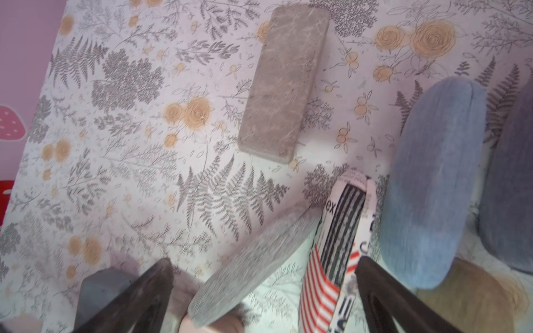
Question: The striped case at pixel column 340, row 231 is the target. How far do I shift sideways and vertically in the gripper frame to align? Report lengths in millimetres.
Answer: 66 mm to the right, 33 mm down

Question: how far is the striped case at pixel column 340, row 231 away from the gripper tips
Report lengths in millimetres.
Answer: 95 mm

